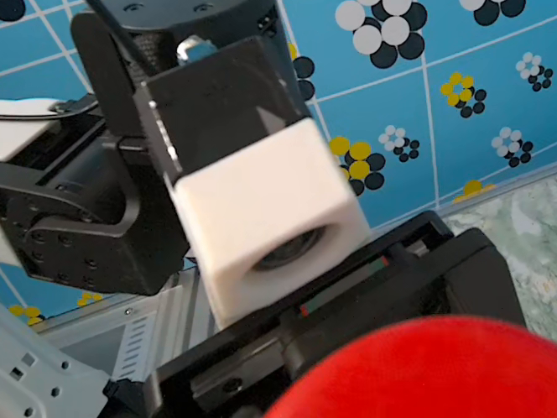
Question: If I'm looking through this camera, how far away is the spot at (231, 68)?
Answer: 12.3 cm

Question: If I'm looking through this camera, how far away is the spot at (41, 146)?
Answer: 30.4 cm

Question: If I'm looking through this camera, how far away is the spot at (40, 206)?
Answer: 28.3 cm

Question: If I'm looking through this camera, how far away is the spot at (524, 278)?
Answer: 60.7 cm

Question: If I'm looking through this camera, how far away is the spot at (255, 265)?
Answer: 12.1 cm

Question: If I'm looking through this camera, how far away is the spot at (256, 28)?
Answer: 20.6 cm

